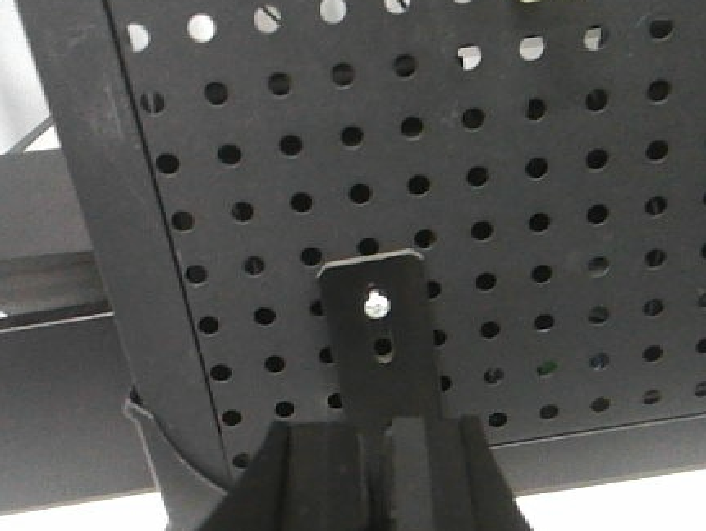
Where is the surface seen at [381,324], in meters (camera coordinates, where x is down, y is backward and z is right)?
(0.017, -0.228, 0.008)

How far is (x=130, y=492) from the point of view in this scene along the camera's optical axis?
0.956ft

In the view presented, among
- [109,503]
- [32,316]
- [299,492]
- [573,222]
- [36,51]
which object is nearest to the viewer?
[299,492]

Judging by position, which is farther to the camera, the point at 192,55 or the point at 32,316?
the point at 32,316

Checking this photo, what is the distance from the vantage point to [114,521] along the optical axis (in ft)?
0.932

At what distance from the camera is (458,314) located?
23.1cm

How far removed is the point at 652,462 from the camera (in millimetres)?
256

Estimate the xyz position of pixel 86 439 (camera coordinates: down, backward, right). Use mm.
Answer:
(59, -280, -91)

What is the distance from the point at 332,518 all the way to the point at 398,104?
13.4 cm

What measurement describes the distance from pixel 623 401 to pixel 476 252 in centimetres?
7.0

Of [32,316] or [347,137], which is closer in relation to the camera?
[347,137]

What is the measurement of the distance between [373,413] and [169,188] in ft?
0.289

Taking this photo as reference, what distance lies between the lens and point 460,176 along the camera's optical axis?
0.696ft

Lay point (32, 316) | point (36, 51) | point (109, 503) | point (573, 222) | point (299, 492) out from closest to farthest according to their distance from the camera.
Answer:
point (299, 492)
point (36, 51)
point (573, 222)
point (32, 316)
point (109, 503)

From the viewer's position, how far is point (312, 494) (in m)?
0.094

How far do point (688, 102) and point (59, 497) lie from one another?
0.790 feet

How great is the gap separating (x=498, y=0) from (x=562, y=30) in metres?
0.019

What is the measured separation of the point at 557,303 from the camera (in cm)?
23.0

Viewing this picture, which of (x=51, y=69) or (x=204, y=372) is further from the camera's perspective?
(x=204, y=372)

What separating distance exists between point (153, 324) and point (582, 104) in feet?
0.426

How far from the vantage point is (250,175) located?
8.30 inches

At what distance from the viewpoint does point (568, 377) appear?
0.241m

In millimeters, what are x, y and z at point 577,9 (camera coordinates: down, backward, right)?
(-63, -199, 55)
